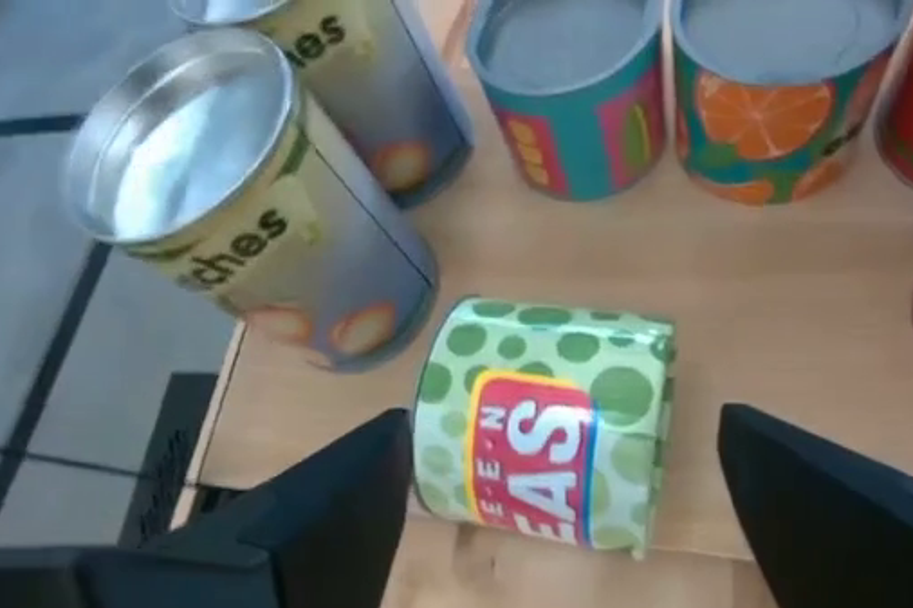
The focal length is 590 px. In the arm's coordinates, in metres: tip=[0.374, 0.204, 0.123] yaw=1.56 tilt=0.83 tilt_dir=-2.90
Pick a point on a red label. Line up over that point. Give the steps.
Red label: pixel (545, 428)
Going straight down, the gripper lands at: (587, 466)
Offset right in the image ≈ -0.009 m
Offset up in the image ≈ 0.009 m
Image right, in the arm's axes = (cos(yaw), sin(yaw)) = (cos(1.56), sin(1.56)) = (0.011, 1.000)
Image up, in the arm's axes = (-sin(yaw), cos(yaw)) = (-1.000, 0.011)
Move = offset right × image right + offset up × image up = -0.009 × (0.011, 1.000) + 0.009 × (-1.000, 0.011) = (-0.009, -0.009) m
New position = tip + move = (0.374, 0.204) + (-0.009, -0.009) = (0.365, 0.195) m
Length of the move = √((-0.009)² + (-0.009)²) = 0.013 m
Already lined up (within 0.02 m)? 0.013 < 0.02, so yes
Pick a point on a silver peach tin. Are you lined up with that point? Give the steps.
Silver peach tin: pixel (240, 199)
Going straight down, the gripper lands at: (587, 466)
Offset right in the image ≈ -0.072 m
Offset up in the image ≈ 0.057 m
Image right, in the arm's axes = (cos(yaw), sin(yaw)) = (cos(1.56), sin(1.56)) = (0.011, 1.000)
Image up, in the arm's axes = (-sin(yaw), cos(yaw)) = (-1.000, 0.011)
Move = offset right × image right + offset up × image up = -0.072 × (0.011, 1.000) + 0.057 × (-1.000, 0.011) = (-0.058, -0.071) m
New position = tip + move = (0.374, 0.204) + (-0.058, -0.071) = (0.316, 0.133) m
Length of the move = √((-0.058)² + (-0.071)²) = 0.092 m
Lined up (within 0.02 m)? 0.092 ≥ 0.02, so no
